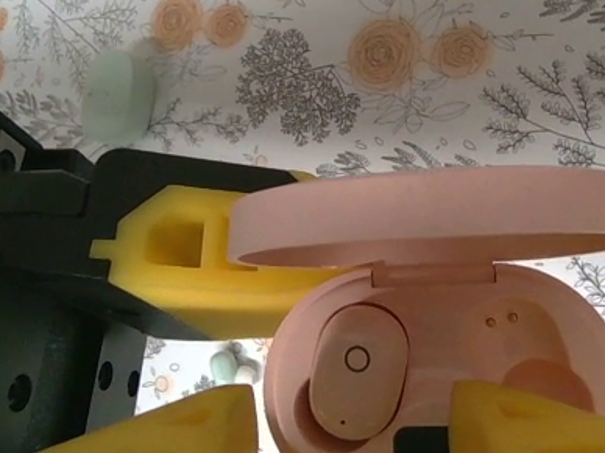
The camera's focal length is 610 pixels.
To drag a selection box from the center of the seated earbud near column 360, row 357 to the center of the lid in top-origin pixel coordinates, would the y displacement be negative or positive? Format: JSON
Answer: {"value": "negative"}
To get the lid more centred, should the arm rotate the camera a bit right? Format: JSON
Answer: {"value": "yes"}
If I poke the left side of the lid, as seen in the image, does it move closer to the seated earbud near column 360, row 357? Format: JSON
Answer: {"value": "no"}
